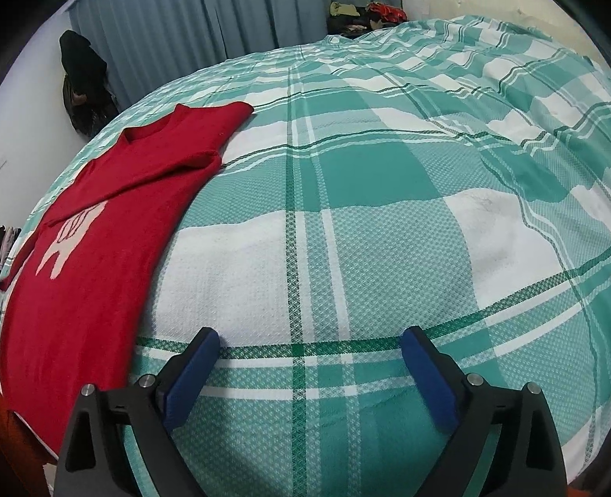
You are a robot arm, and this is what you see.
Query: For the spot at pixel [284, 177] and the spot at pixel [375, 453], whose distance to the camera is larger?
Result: spot at pixel [284, 177]
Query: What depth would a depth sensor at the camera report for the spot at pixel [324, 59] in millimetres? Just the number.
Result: 532
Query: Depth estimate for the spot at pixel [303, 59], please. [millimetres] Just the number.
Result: 599
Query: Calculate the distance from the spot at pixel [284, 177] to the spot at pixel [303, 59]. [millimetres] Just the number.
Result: 712
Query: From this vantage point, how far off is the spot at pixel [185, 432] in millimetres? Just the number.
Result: 68
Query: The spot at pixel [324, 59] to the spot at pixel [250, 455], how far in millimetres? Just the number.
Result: 784
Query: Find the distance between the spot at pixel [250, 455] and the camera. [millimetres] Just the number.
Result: 62
